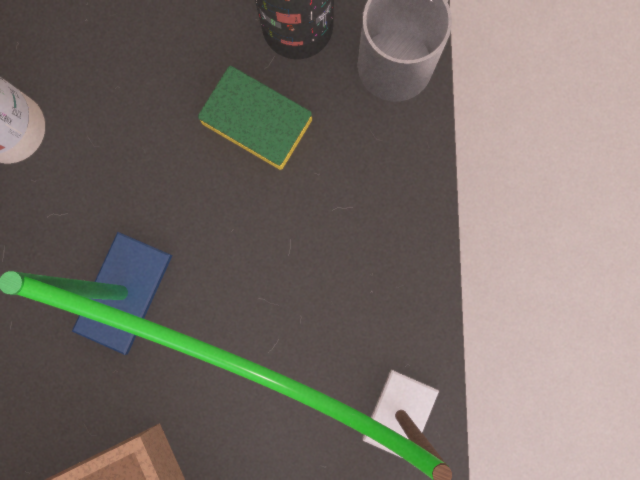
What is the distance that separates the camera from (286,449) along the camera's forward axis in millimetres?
707

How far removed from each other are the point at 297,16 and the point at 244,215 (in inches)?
8.16

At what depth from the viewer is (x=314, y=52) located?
0.740 meters

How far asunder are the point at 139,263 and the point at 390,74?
0.309 meters

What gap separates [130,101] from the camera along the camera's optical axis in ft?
2.443

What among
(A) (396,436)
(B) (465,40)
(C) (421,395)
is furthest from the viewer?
(B) (465,40)

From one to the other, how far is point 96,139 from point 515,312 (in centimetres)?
115.4

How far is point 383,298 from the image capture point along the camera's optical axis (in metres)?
0.721

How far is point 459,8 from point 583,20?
0.977ft

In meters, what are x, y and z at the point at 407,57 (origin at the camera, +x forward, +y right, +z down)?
(0.742, 0.092, -0.191)

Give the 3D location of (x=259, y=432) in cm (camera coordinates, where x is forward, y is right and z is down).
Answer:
(70.9, -6.1, 19.3)

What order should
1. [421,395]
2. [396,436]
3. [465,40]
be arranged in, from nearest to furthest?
[396,436], [421,395], [465,40]

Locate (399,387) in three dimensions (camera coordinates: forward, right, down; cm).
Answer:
(69.7, 7.8, 14.5)

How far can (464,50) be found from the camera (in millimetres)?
1693

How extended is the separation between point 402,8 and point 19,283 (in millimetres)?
441

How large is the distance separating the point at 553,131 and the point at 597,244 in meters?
0.284

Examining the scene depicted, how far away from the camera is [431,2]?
2.152ft

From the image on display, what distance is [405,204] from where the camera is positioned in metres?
0.730

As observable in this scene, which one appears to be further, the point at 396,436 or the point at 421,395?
the point at 421,395

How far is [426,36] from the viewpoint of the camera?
0.723 meters

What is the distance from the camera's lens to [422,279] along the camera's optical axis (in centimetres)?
72.2

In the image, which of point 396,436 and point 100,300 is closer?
point 396,436
